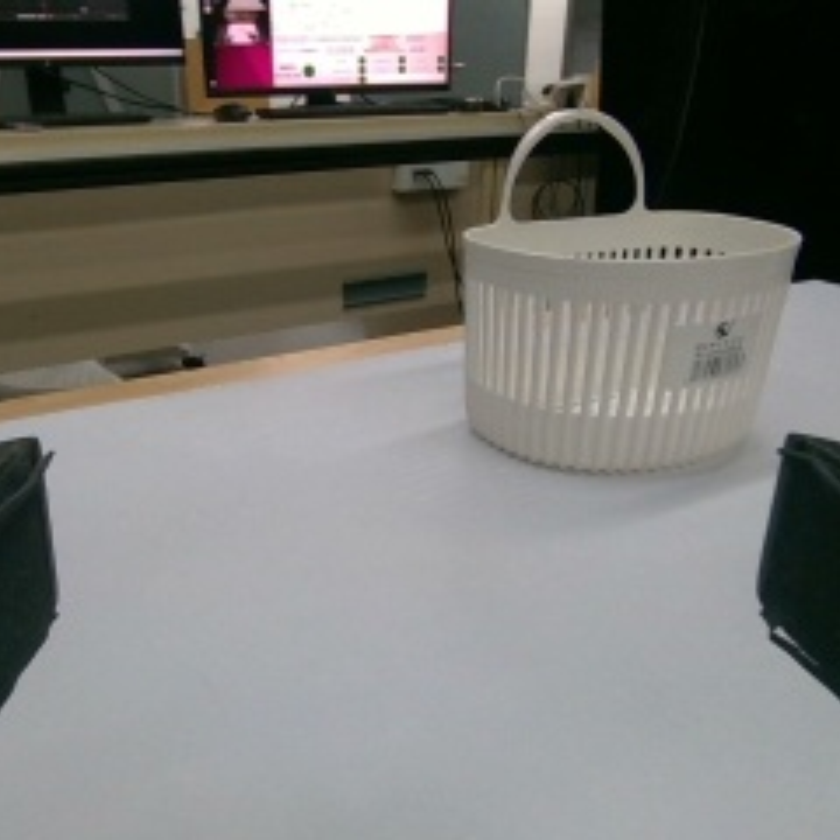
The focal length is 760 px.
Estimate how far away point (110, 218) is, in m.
1.401
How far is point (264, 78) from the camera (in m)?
1.752
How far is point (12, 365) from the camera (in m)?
1.436
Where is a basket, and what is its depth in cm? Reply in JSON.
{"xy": [624, 306], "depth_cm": 31.5}
